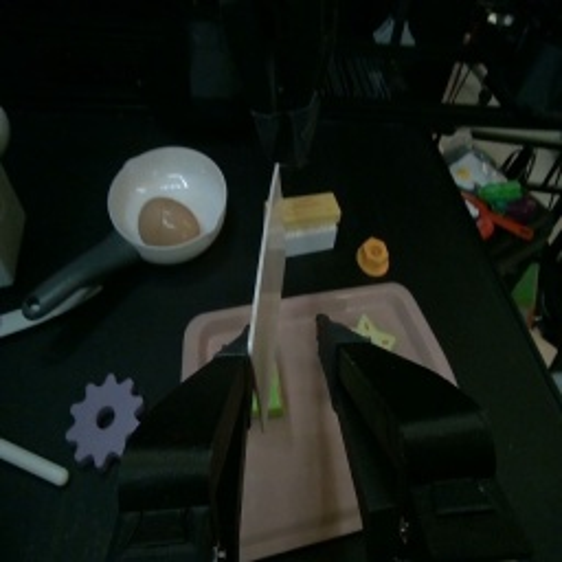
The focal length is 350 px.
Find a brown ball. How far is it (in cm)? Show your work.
Location: (170, 203)
Edge pixels: (139, 221), (196, 221)
Size in the image = 196 − 139 = 57 px
True size ≈ 5.6 cm
Distance from the camera = focal length × true size ÷ size in the image = 350 × 5.6 ÷ 57 = 34.4 cm
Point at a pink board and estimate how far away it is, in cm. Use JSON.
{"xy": [299, 484], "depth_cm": 25.4}
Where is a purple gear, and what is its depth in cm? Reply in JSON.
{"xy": [104, 418], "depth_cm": 26.9}
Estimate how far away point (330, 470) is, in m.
0.260
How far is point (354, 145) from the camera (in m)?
0.465
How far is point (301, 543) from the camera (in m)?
0.232
